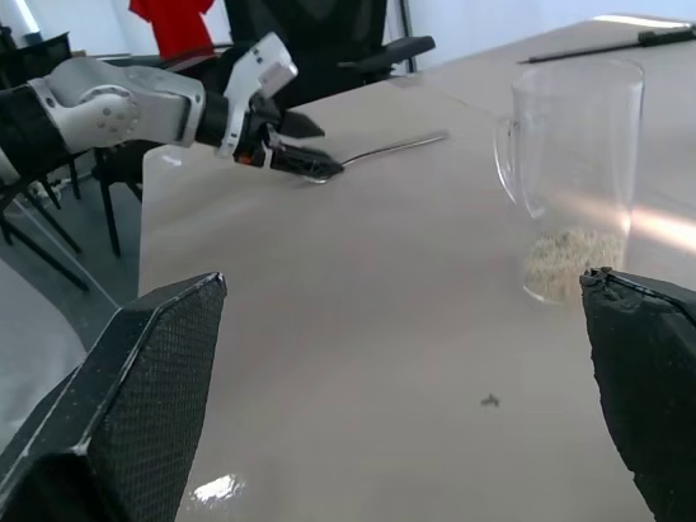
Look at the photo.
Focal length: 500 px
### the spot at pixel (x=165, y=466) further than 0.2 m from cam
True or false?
false

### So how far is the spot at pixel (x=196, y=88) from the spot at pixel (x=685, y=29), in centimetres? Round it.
about 56 cm

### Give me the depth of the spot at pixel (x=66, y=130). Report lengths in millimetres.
about 364 mm

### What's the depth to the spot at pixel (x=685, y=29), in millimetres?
about 573 mm

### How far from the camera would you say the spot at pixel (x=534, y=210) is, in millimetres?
about 262 mm

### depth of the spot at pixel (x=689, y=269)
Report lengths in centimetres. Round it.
about 26 cm

